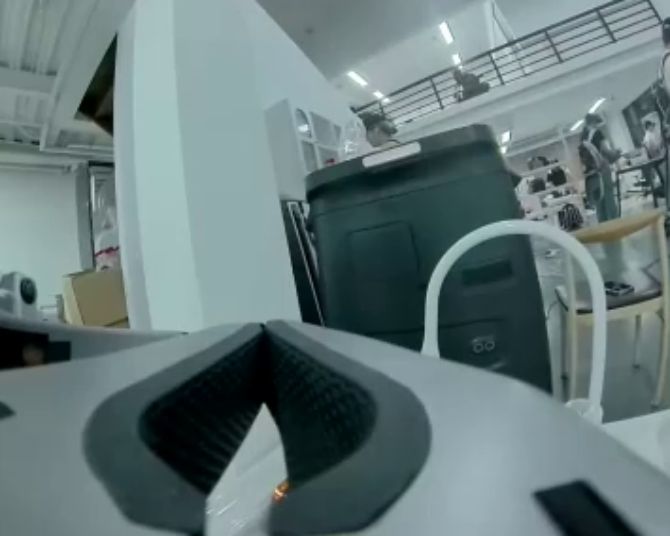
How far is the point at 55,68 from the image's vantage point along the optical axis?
1.262 metres

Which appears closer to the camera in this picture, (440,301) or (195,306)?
(195,306)

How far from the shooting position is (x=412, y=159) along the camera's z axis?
1.965 ft

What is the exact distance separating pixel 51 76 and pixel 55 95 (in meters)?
0.265

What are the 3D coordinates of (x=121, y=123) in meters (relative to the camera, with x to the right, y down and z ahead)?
(-1.079, -0.695, 1.057)

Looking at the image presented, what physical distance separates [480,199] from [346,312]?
416 mm

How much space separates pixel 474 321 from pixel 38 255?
13.415 ft

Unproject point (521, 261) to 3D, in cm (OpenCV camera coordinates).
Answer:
(41.7, 0.4, 62.2)

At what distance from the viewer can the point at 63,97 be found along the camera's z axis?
1.410 meters

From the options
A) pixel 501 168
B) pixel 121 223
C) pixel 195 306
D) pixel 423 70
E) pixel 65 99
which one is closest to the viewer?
pixel 195 306

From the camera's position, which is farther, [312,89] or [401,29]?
[401,29]

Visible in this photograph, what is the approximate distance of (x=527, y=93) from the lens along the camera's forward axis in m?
4.127

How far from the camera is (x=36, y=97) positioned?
1.317 meters

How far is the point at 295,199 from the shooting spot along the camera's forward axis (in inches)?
44.69

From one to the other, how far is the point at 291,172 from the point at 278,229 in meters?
1.453

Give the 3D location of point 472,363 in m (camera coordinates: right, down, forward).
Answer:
(0.314, 0.224, 0.664)

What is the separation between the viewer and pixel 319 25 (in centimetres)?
390.7

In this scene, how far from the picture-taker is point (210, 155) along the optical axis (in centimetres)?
44.4

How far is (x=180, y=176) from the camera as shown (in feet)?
1.310

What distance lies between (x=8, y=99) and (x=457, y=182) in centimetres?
371.4

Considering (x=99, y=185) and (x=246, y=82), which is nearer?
(x=246, y=82)

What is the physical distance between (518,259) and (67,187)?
440.4cm

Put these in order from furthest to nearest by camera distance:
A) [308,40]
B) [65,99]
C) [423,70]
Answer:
1. [423,70]
2. [308,40]
3. [65,99]
